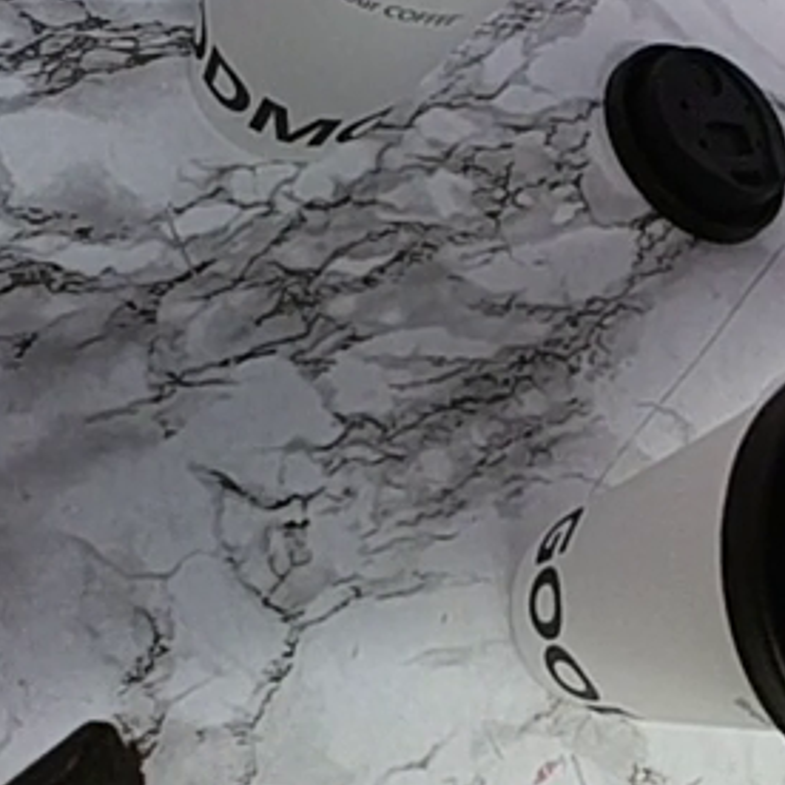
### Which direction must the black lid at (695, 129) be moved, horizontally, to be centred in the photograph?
left

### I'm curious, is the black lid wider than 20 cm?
no

